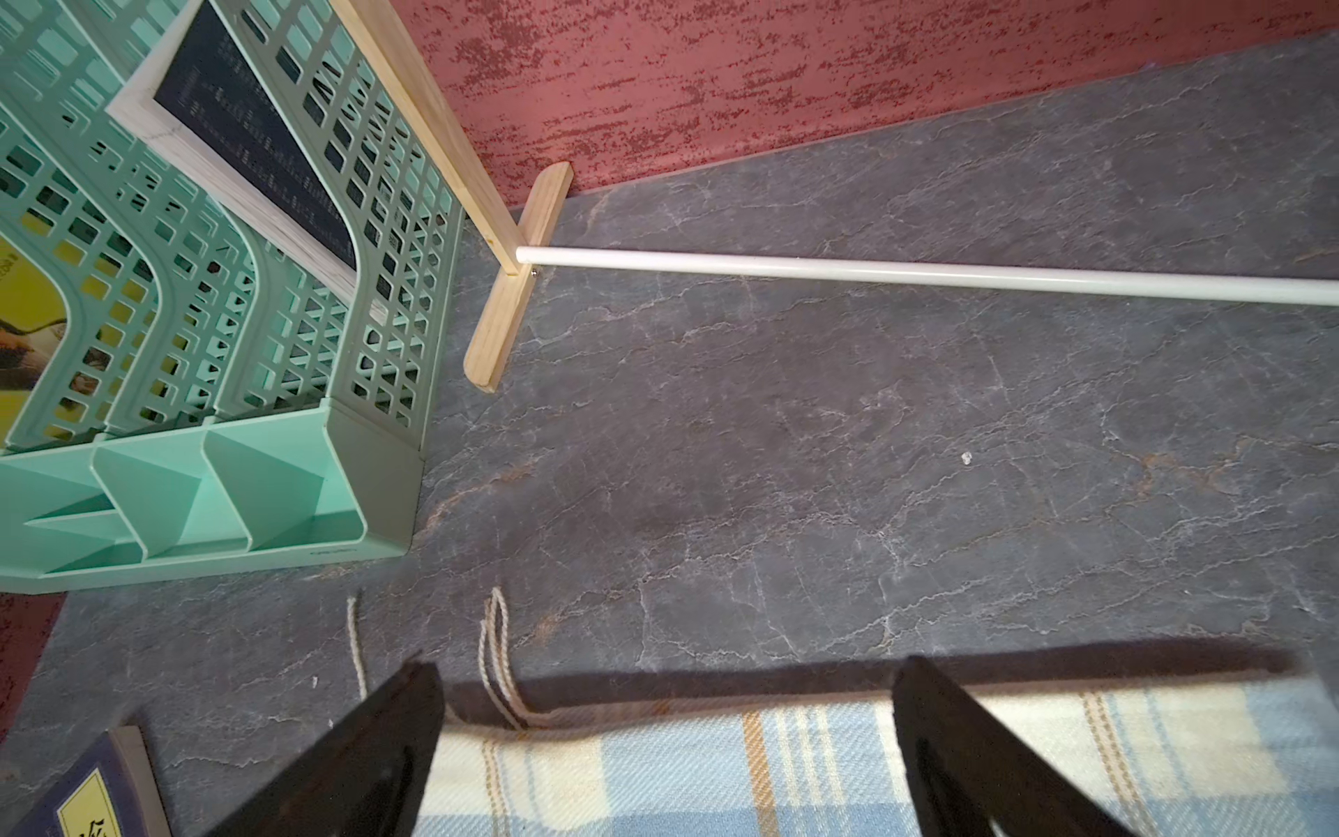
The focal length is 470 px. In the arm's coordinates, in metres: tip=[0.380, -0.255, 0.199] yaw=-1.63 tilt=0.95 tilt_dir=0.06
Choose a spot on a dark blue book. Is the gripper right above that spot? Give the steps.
Dark blue book: at (118, 809)
Where the gripper would land: (720, 673)
Offset right in the picture ≈ -0.358 m
Offset up in the picture ≈ -0.069 m
Picture right, in the arm's axes = (cos(yaw), sin(yaw)) = (cos(-1.63), sin(-1.63)) = (-0.059, -0.998)
Picture up, in the arm's axes = (-sin(yaw), cos(yaw)) = (0.998, -0.059)
Move = offset right · picture right + offset up · picture up = -0.358 · (-0.059, -0.998) + (-0.069) · (0.998, -0.059) = (-0.048, 0.361) m
Target = tip + move = (0.380, -0.255) + (-0.048, 0.361) = (0.332, 0.106) m
Distance to move = √((-0.048)² + 0.361²) = 0.364 m
Lined up (within 0.02 m)? 0.364 ≥ 0.02, so no
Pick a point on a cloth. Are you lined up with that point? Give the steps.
Cloth: at (1215, 759)
Where the gripper would land: (720, 673)
Offset right in the picture ≈ 0.209 m
Offset up in the picture ≈ -0.031 m
Picture right, in the arm's axes = (cos(yaw), sin(yaw)) = (cos(-1.63), sin(-1.63)) = (-0.059, -0.998)
Picture up, in the arm's axes = (-sin(yaw), cos(yaw)) = (0.998, -0.059)
Move = offset right · picture right + offset up · picture up = 0.209 · (-0.059, -0.998) + (-0.031) · (0.998, -0.059) = (-0.043, -0.207) m
Target = tip + move = (0.380, -0.255) + (-0.043, -0.207) = (0.337, -0.462) m
Distance to move = √((-0.043)² + (-0.207)²) = 0.211 m
Lined up (within 0.02 m)? 0.211 ≥ 0.02, so no
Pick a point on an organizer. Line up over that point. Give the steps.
Organizer: at (216, 437)
Where the gripper would land: (720, 673)
Offset right in the picture ≈ -0.295 m
Offset up in the picture ≈ 0.119 m
Picture right, in the arm's axes = (cos(yaw), sin(yaw)) = (cos(-1.63), sin(-1.63)) = (-0.059, -0.998)
Picture up, in the arm's axes = (-sin(yaw), cos(yaw)) = (0.998, -0.059)
Move = offset right · picture right + offset up · picture up = -0.295 · (-0.059, -0.998) + 0.119 · (0.998, -0.059) = (0.136, 0.287) m
Target = tip + move = (0.380, -0.255) + (0.136, 0.287) = (0.516, 0.032) m
Distance to move = √(0.136² + 0.287²) = 0.318 m
Lined up before moving (within 0.02 m)? 0.318 ≥ 0.02, so no
